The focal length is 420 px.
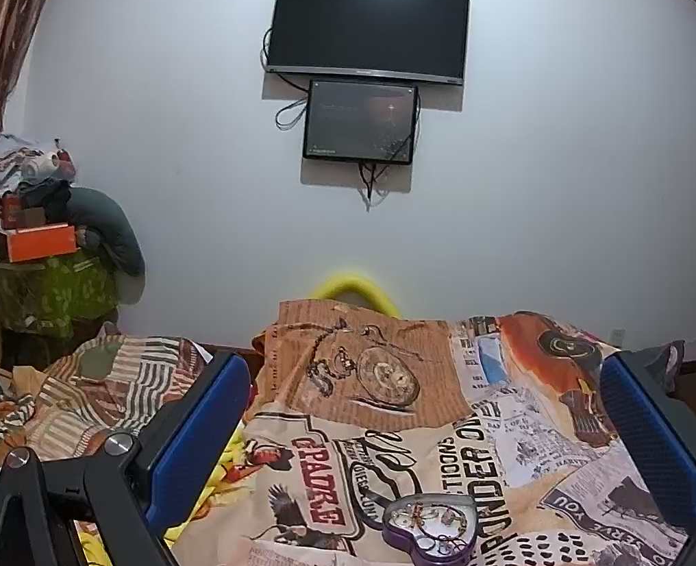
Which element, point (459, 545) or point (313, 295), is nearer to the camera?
point (459, 545)

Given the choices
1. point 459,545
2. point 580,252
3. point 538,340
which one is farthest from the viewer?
point 580,252

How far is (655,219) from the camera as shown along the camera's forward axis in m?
1.52

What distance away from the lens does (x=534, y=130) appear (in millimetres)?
1459

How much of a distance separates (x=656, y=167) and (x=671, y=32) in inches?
27.68

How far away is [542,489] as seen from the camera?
410 millimetres

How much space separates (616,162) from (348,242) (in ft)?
3.90

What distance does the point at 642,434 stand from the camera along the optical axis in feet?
0.26

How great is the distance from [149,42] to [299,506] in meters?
1.80

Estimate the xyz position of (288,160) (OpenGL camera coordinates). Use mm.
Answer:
(-235, 458, -1547)

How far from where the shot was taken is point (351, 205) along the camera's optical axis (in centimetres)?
157.9

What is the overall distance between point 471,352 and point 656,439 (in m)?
0.90

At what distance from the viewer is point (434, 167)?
59.97 inches

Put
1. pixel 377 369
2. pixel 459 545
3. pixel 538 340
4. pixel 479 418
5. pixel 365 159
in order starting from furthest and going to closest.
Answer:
pixel 365 159
pixel 538 340
pixel 377 369
pixel 479 418
pixel 459 545

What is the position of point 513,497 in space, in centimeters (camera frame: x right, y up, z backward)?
(18.3, -26.3, -43.0)

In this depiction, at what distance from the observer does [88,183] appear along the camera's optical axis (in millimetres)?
1600

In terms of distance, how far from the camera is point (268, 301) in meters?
1.70

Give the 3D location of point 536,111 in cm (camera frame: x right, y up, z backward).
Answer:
(73.0, 67.4, -143.7)

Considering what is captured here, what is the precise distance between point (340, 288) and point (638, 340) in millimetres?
1452

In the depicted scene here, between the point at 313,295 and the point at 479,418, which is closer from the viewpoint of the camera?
the point at 479,418

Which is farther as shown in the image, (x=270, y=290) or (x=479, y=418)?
(x=270, y=290)

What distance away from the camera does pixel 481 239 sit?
1.59 meters

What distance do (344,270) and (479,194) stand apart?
23.63 inches
